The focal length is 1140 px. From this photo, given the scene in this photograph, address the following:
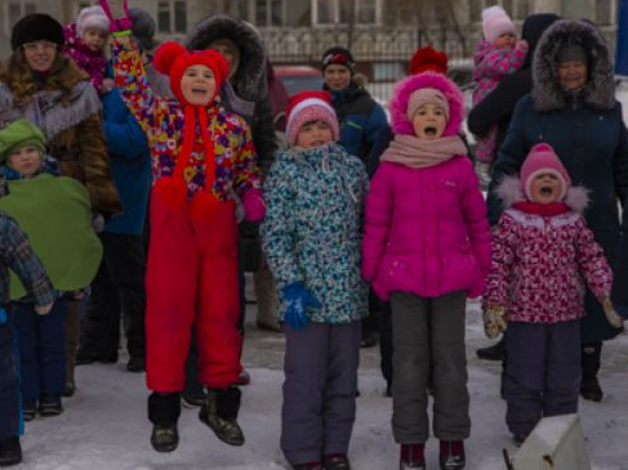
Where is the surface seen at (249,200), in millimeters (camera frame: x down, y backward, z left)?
(-172, -5599, 318)

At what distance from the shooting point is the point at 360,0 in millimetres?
41602

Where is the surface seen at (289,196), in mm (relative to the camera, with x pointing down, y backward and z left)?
(-183, -5368, 116)

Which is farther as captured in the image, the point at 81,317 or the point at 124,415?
the point at 81,317

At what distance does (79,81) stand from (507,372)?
282 centimetres

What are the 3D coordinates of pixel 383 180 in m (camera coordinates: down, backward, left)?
(-0.25, -5.32, -0.33)

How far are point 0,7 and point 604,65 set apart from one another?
43975 mm

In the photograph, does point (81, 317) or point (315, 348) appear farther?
point (81, 317)

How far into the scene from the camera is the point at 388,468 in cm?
553

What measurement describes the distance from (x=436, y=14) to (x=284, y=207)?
1420 inches

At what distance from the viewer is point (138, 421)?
6.07 m

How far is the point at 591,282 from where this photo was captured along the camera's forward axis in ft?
18.2

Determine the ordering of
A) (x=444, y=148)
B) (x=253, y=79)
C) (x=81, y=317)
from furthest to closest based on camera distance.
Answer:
(x=81, y=317), (x=253, y=79), (x=444, y=148)

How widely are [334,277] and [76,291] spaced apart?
1610mm

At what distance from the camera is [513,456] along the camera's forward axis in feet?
15.5

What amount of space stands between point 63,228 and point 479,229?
220 cm

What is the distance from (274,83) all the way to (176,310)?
2.98 meters

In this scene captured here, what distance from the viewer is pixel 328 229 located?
5.35 m

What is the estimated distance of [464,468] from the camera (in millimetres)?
5516

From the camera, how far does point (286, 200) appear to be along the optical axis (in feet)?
17.6

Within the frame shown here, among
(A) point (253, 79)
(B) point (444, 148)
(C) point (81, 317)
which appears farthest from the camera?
(C) point (81, 317)

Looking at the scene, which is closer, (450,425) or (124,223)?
(450,425)

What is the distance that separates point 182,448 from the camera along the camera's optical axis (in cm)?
568
